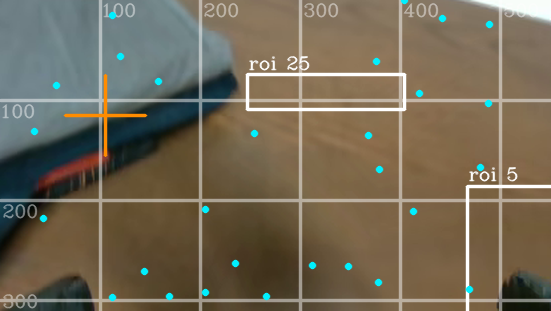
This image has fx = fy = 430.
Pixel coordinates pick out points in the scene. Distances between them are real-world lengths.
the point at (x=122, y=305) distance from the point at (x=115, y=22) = 18.9 centimetres
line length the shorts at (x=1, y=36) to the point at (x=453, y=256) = 35.5 centimetres
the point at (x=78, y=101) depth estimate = 25.2 centimetres
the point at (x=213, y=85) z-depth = 37.4 centimetres
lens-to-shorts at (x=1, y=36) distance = 24.7 centimetres
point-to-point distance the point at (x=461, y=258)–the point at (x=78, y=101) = 31.1 centimetres
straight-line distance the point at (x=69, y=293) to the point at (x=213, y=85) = 29.8 centimetres
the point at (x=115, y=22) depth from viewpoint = 29.2 centimetres
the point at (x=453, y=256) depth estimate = 35.5 centimetres
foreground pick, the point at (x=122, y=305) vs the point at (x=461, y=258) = the point at (x=122, y=305)
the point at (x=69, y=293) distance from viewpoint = 8.9 centimetres
